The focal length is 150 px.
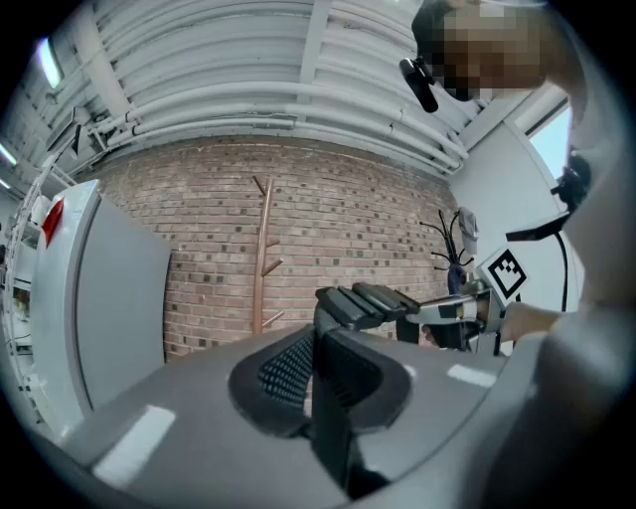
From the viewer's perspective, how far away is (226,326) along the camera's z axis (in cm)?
66.6

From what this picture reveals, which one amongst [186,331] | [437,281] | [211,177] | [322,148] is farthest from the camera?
[322,148]

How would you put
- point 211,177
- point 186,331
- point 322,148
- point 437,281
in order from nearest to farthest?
1. point 186,331
2. point 211,177
3. point 437,281
4. point 322,148

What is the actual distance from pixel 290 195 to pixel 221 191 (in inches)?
18.94

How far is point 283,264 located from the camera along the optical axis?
81.6 cm

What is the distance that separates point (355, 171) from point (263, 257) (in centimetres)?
107.0

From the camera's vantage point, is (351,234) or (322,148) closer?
(351,234)

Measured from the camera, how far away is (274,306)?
745 millimetres

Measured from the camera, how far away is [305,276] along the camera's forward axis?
0.821 meters

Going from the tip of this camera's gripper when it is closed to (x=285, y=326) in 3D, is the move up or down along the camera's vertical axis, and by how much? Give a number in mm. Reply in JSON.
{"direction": "down", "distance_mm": 335}

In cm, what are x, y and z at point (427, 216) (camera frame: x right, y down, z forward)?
(101.9, -33.3, 116.8)

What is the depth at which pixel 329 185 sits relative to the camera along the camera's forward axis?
1038mm

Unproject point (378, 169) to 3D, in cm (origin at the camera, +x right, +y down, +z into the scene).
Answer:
(56.4, -76.3, 121.4)

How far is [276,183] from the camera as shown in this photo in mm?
961

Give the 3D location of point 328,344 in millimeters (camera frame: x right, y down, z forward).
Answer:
(8, 61, 90)

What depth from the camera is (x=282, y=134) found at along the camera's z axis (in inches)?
44.80

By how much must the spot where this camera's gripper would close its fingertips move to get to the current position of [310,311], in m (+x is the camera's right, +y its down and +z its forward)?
(-0.041, 0.266, 0.662)

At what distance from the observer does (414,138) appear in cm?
104.5

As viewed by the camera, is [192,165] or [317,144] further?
[317,144]

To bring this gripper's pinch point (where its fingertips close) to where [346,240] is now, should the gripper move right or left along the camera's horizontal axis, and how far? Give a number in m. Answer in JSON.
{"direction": "right", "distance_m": 0.180}

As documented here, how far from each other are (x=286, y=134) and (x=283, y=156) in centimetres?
32.9

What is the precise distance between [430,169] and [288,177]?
5.809 feet

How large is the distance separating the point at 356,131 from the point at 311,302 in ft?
4.785

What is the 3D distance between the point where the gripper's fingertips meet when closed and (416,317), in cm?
16.3

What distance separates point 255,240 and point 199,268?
0.370m

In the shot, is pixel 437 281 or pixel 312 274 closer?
pixel 312 274

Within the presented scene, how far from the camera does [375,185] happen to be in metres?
1.135
